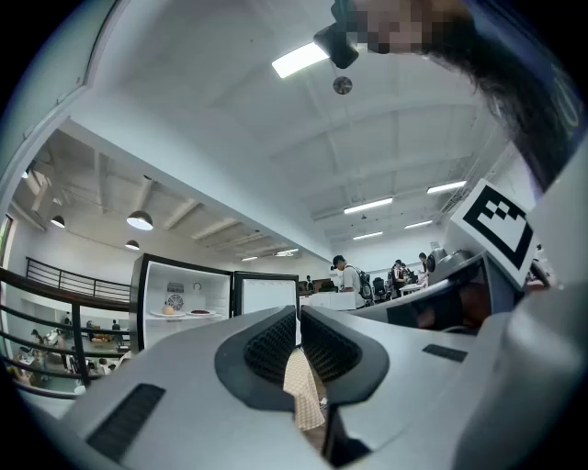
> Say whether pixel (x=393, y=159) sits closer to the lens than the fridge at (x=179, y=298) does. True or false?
False
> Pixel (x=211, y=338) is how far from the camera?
Approximately 5 cm.
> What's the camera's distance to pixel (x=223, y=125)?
174 cm, roughly.
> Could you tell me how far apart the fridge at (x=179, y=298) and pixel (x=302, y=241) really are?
Just about 324 cm.
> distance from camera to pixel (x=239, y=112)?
That's 187 cm.
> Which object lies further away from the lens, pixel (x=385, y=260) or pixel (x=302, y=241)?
Pixel (x=385, y=260) is further.
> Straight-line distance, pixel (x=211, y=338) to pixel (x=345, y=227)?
582 cm
